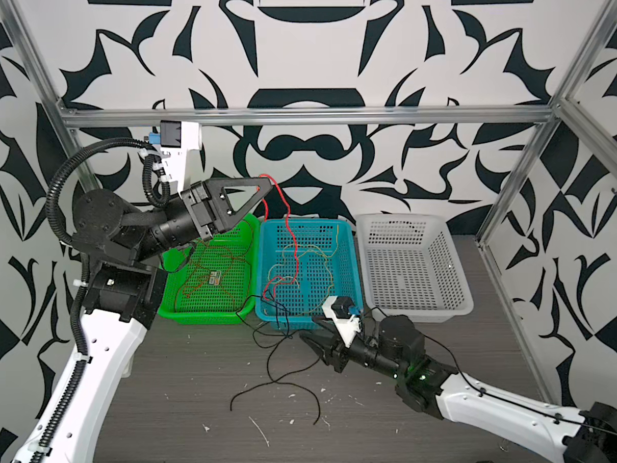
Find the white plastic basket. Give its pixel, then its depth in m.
(412, 266), 1.163 m
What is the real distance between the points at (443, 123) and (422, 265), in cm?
39.8
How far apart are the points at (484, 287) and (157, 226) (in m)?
1.03
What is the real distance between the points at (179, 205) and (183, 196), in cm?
3.4
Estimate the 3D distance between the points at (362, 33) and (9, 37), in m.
0.74
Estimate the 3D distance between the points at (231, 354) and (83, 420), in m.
0.57
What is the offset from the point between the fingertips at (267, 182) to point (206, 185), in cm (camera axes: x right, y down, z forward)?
-7.3, 1.0, -2.5
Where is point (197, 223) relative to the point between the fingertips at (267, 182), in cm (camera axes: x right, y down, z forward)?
-8.1, 5.8, -4.1
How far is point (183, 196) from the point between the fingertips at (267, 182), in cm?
11.1
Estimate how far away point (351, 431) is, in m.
0.86
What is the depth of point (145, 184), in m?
0.46
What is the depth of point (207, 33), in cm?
83.4
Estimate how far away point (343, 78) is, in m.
0.91
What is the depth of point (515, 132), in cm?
102.5
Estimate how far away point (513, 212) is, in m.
1.15
